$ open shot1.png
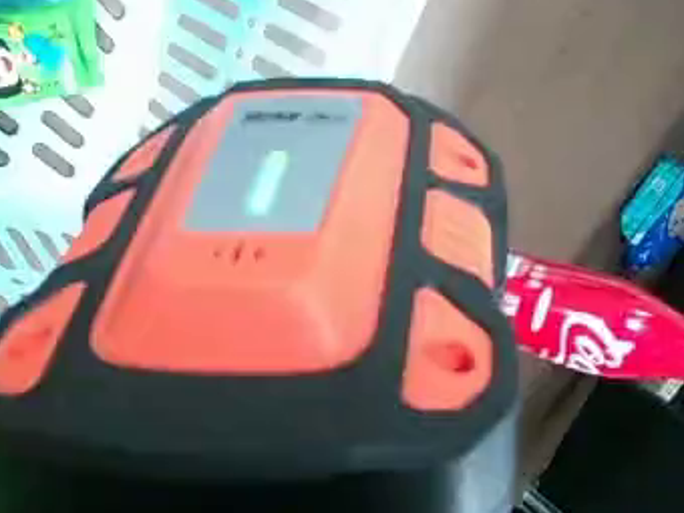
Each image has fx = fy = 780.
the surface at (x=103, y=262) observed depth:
9.4 cm.
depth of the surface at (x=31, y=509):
7.1 cm.
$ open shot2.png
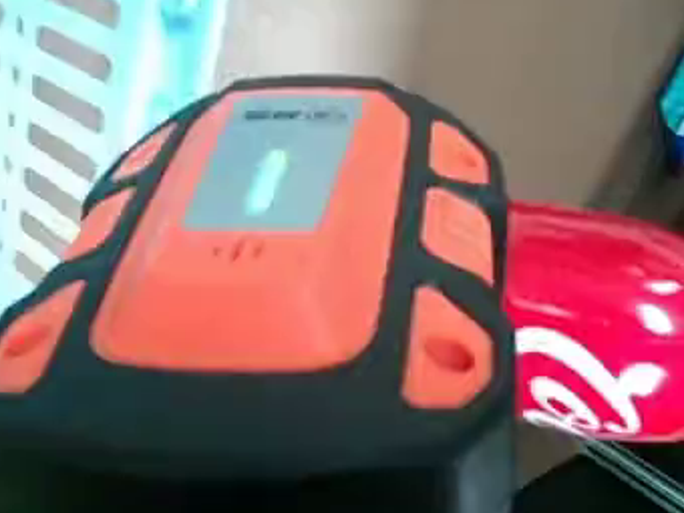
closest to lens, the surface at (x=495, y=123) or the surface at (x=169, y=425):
The surface at (x=169, y=425).
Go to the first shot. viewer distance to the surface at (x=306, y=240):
9.0 cm.
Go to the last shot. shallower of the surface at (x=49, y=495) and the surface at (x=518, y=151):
The surface at (x=49, y=495).
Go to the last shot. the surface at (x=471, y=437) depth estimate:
6.9 cm.
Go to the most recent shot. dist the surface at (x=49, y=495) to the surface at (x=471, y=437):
3.9 cm.
